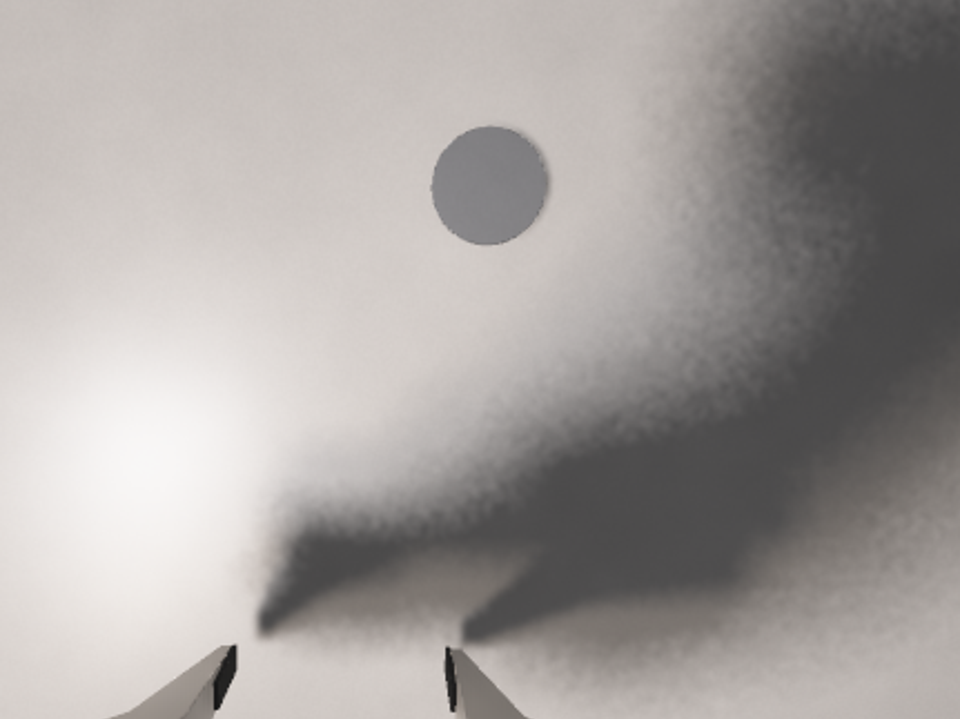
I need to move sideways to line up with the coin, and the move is 2.9 centimetres right.
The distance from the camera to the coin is 13.1 centimetres.
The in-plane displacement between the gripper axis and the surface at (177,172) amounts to 3.2 centimetres left and 9.8 centimetres up.
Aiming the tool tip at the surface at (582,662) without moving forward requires 5.1 centimetres right and 0.4 centimetres down.
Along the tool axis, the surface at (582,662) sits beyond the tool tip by 0.6 centimetres.
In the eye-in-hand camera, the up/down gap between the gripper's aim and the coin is 9.4 centimetres up.
